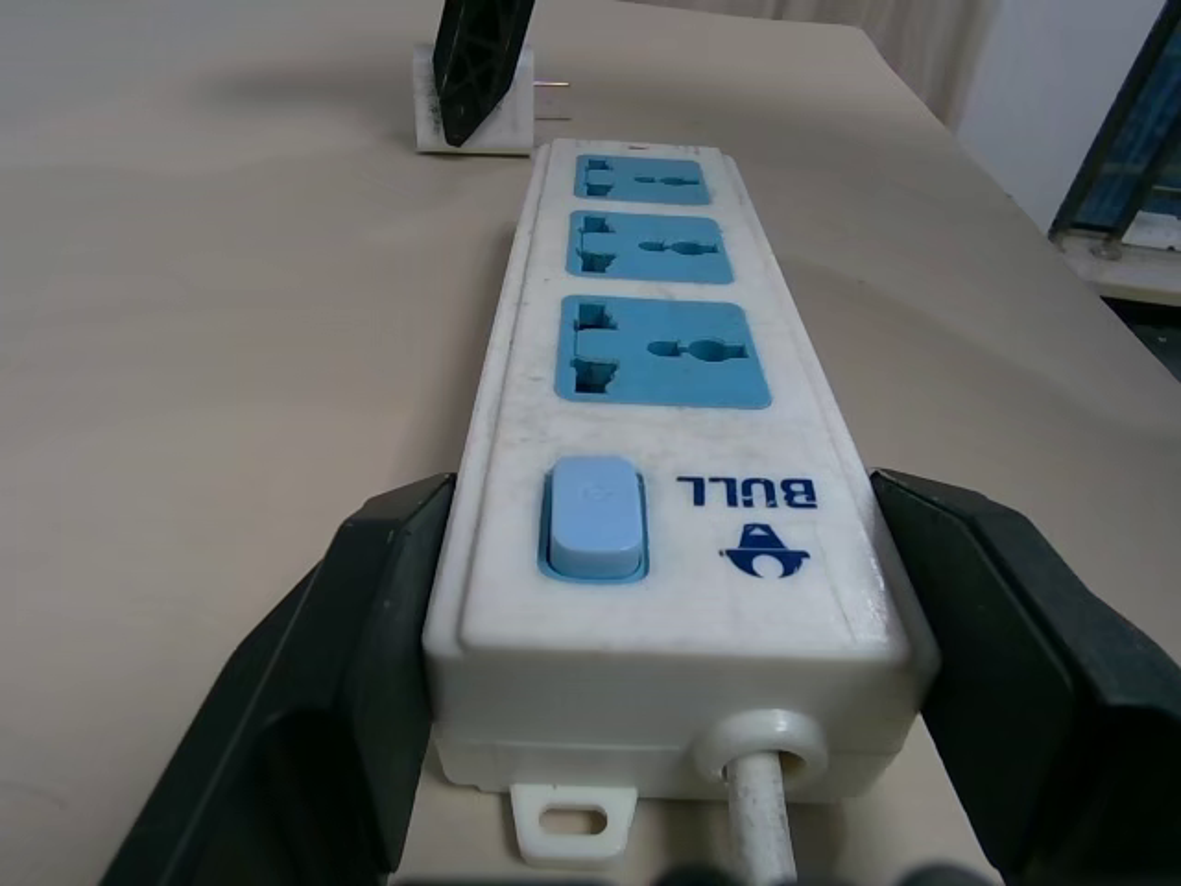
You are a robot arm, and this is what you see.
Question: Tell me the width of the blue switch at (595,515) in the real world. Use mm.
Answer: 12 millimeters

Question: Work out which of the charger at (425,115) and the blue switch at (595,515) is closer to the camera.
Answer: The blue switch

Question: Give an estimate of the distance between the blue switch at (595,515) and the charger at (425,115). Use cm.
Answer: 21.5 centimeters

